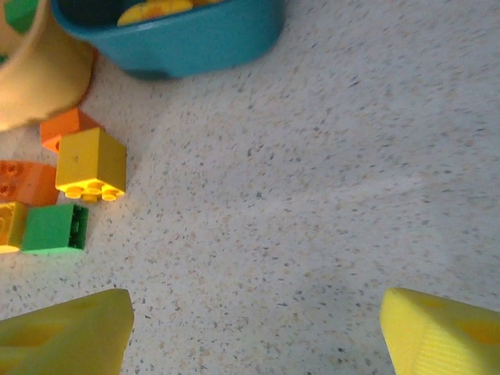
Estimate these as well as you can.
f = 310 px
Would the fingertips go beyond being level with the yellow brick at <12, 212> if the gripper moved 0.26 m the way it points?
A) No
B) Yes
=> B) Yes
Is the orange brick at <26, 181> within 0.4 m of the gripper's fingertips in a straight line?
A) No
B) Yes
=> B) Yes
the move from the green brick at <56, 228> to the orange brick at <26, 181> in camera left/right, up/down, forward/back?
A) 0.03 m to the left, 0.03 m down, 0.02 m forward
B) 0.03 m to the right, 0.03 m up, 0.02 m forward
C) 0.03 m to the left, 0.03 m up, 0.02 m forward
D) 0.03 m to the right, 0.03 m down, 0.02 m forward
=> C) 0.03 m to the left, 0.03 m up, 0.02 m forward
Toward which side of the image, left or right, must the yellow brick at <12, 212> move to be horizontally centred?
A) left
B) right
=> B) right
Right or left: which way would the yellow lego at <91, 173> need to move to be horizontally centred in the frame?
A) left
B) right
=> B) right
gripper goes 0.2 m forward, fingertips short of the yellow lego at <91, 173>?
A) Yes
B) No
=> B) No
